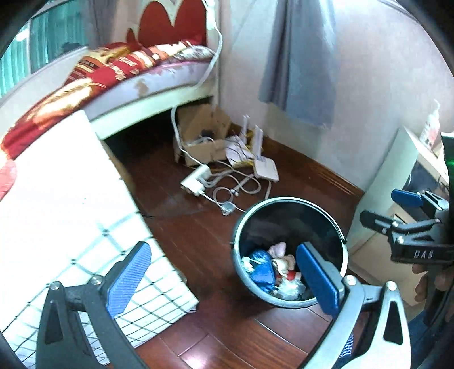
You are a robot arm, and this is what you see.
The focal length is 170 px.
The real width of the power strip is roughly 9 cm.
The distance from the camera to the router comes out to 77 cm.
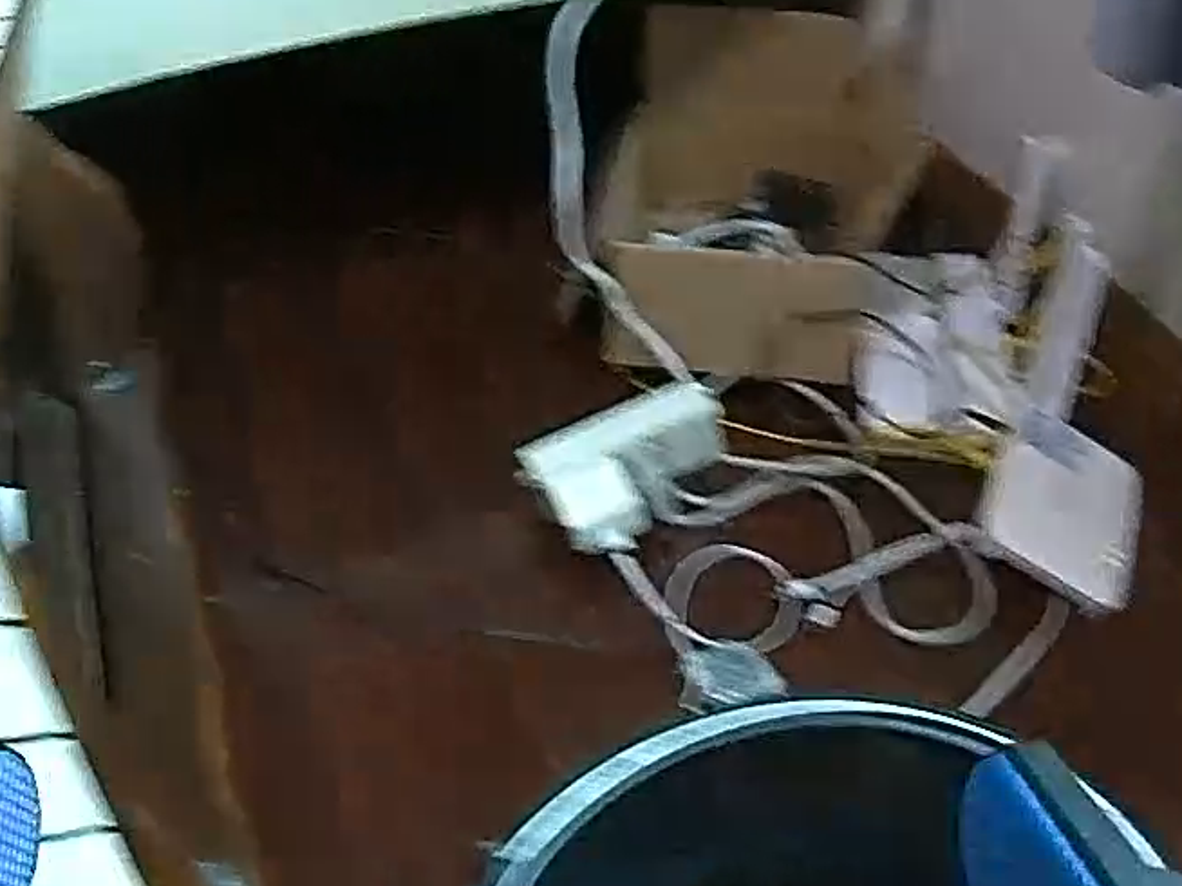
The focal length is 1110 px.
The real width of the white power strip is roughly 8 cm.
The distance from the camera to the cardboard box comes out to 88 cm.
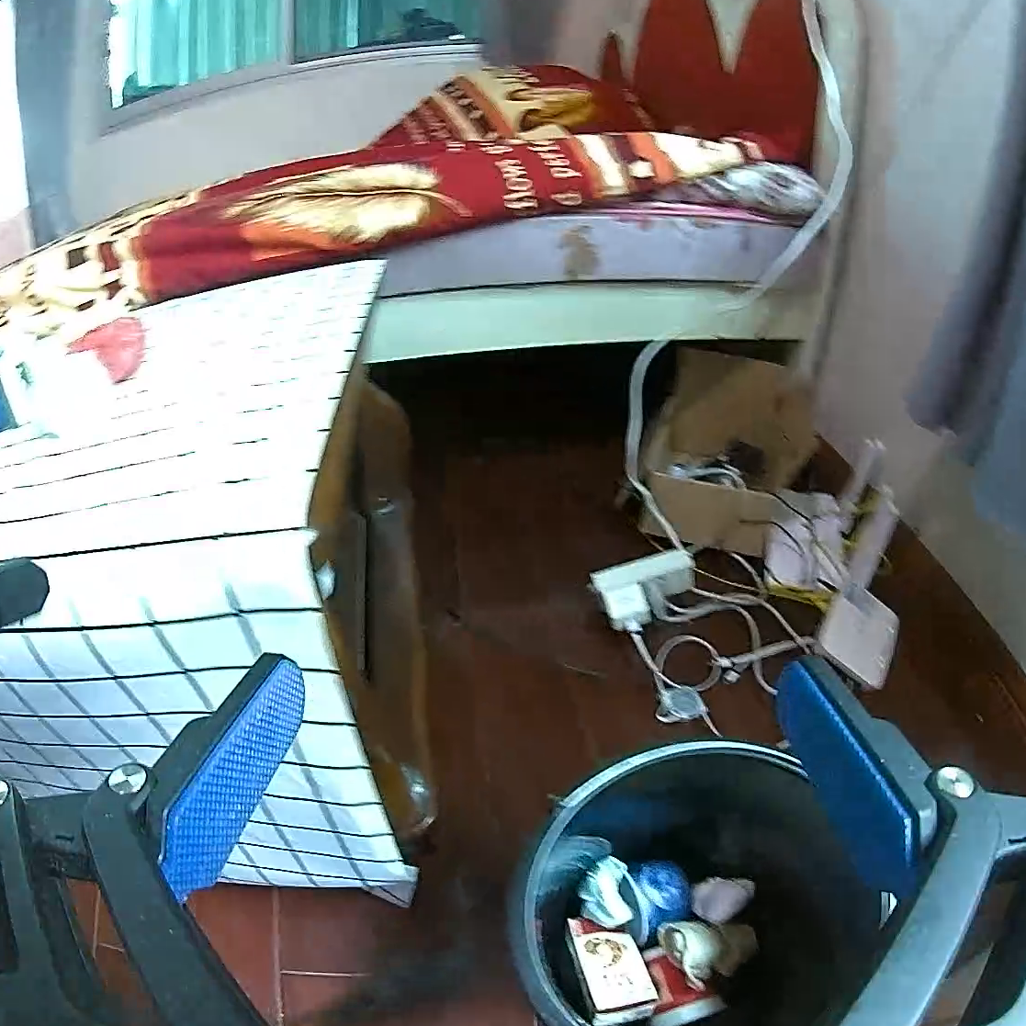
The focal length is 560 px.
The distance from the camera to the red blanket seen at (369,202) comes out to 64 cm.
